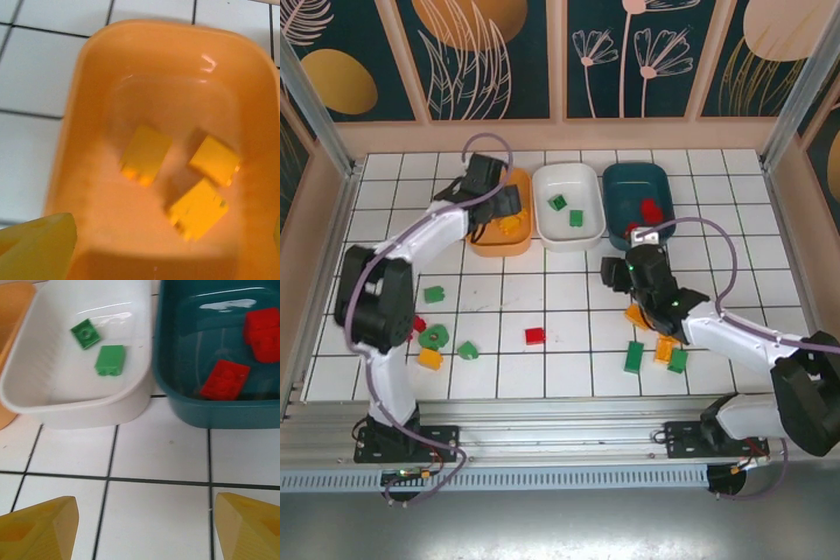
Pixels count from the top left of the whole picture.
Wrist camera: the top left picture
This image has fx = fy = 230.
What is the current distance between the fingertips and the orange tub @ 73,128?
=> Approximately 11.1 cm
